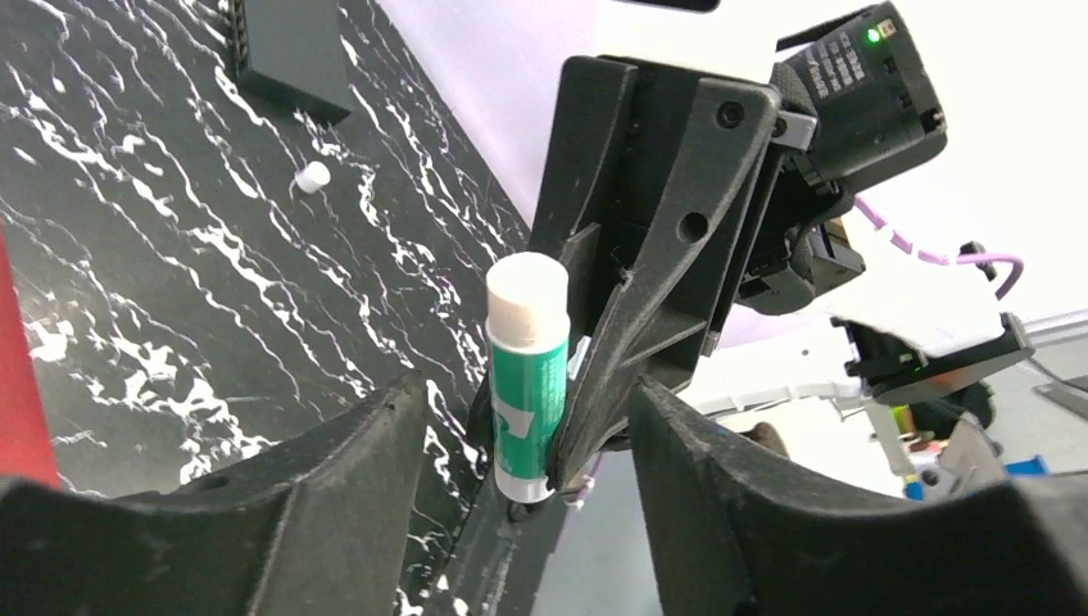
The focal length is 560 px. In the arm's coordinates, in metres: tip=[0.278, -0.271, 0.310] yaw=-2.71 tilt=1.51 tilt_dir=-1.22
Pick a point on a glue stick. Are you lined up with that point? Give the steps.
Glue stick: pixel (526, 372)
Where the gripper would land if it went straight down: (95, 528)
Offset right in the picture ≈ -0.015 m (as if seen from straight overhead; perspective puts the point's pixel right of the landing spot)
Offset up in the picture ≈ -0.008 m (as if seen from straight overhead; perspective puts the point's pixel above the landing spot)
Picture right, in the arm's axes = (cos(yaw), sin(yaw)) = (cos(-2.71), sin(-2.71)) = (-0.908, -0.418)
Picture up, in the arm's axes = (-sin(yaw), cos(yaw)) = (0.418, -0.908)
Move = offset right * picture right + offset up * picture up = -0.015 * (-0.908, -0.418) + (-0.008) * (0.418, -0.908) = (0.010, 0.014) m
New position = tip + move = (0.278, -0.271) + (0.010, 0.014) = (0.288, -0.257) m
Length of the move = sqrt(0.010^2 + 0.014^2) = 0.017 m
Lined up (within 0.02 m)? 0.017 < 0.02, so yes
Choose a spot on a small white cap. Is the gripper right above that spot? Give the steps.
Small white cap: pixel (311, 177)
Where the gripper would land if it went straight down: (95, 528)
Offset right in the picture ≈ 0.043 m
Offset up in the picture ≈ 0.293 m
Picture right, in the arm's axes = (cos(yaw), sin(yaw)) = (cos(-2.71), sin(-2.71)) = (-0.908, -0.418)
Picture up, in the arm's axes = (-sin(yaw), cos(yaw)) = (0.418, -0.908)
Move = offset right * picture right + offset up * picture up = 0.043 * (-0.908, -0.418) + 0.293 * (0.418, -0.908) = (0.083, -0.284) m
New position = tip + move = (0.278, -0.271) + (0.083, -0.284) = (0.361, -0.555) m
Length of the move = sqrt(0.083^2 + (-0.284)^2) = 0.296 m
Lined up (within 0.02 m)? 0.296 >= 0.02, so no
